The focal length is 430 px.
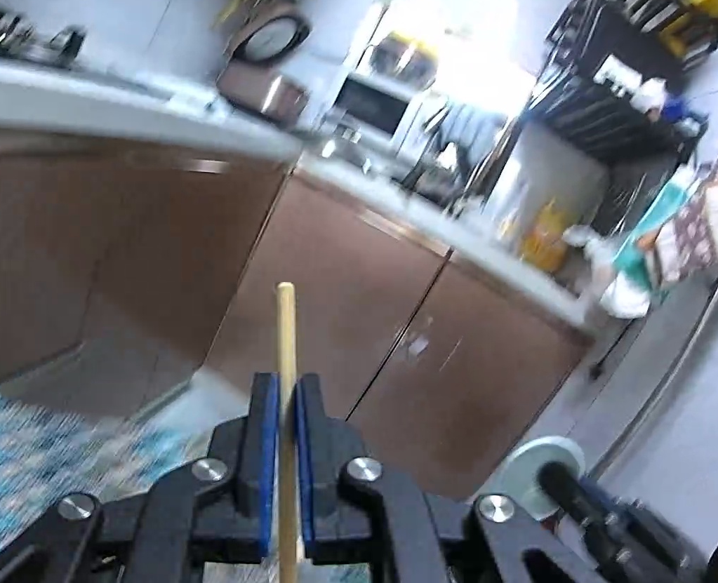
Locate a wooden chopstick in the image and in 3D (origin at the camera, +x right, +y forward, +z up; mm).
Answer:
[287, 333], at (-21, 127, -13)

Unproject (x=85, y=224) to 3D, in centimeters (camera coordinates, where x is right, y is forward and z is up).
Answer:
(-33.2, 44.8, 8.2)

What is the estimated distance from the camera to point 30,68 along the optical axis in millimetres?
301

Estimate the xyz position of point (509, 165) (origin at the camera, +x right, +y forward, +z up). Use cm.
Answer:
(56.0, 146.6, 44.5)

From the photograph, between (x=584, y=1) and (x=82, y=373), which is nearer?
(x=82, y=373)

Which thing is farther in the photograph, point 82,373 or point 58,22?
point 58,22

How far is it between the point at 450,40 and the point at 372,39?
1.009ft

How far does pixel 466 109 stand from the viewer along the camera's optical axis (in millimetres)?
1228

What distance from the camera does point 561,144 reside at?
1.413 meters

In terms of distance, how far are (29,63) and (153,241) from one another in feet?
1.150

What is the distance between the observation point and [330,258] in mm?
1083

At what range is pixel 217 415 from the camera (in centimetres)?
120.0

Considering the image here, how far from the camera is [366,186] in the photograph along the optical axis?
102.3cm

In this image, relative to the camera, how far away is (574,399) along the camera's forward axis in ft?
3.137

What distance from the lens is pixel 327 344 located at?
113.7 centimetres

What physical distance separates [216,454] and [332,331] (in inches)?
41.19

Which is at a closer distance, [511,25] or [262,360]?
[262,360]

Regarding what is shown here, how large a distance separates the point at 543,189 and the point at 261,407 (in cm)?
156.3
